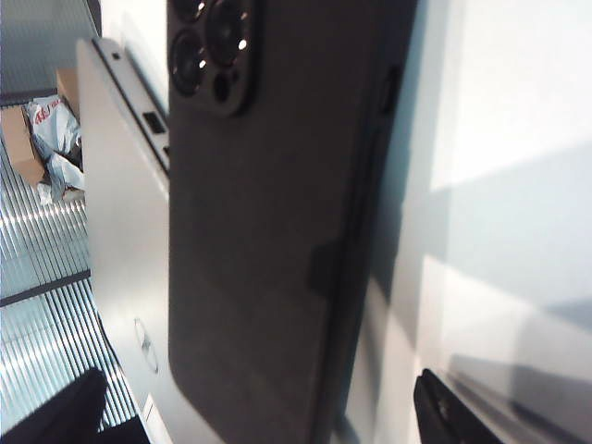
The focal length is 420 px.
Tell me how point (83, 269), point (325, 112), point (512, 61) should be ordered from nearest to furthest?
point (512, 61), point (325, 112), point (83, 269)

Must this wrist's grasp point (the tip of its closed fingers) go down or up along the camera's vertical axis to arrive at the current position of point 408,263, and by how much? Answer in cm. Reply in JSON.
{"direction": "up", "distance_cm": 2.7}

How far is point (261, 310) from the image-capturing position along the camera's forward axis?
0.125 m

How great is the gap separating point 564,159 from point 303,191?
5.5cm

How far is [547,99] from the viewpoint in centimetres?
6.8

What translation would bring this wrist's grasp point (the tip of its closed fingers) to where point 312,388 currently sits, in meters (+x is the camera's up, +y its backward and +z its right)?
(-0.009, -0.019, 0.012)

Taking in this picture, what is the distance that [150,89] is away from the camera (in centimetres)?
20.4

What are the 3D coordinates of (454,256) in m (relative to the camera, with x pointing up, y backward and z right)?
(-0.008, -0.091, 0.033)

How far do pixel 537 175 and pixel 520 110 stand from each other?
1.1 centimetres

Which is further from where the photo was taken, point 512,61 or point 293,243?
point 293,243

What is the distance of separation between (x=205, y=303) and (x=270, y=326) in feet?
0.115

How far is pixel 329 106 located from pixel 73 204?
91.78 inches

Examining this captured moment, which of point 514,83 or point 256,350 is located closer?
point 514,83

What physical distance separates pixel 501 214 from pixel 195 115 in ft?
0.297

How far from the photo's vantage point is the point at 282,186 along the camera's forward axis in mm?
108

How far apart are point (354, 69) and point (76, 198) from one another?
2226mm

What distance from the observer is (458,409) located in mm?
81

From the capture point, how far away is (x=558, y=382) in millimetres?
80

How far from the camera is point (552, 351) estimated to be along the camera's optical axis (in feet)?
0.260

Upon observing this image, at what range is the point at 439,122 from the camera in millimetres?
85

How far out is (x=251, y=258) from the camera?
0.405 feet

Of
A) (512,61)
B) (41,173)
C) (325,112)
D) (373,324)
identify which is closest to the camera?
(512,61)

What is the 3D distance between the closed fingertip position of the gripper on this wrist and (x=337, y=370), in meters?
0.025

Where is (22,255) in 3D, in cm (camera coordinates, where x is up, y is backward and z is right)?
(-16.4, -197.2, -130.1)

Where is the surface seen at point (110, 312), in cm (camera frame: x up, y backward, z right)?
(-8.1, -37.4, -16.9)

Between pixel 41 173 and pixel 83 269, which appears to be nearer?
pixel 41 173

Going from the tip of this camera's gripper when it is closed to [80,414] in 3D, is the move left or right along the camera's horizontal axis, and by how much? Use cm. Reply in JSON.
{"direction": "left", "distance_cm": 3.4}
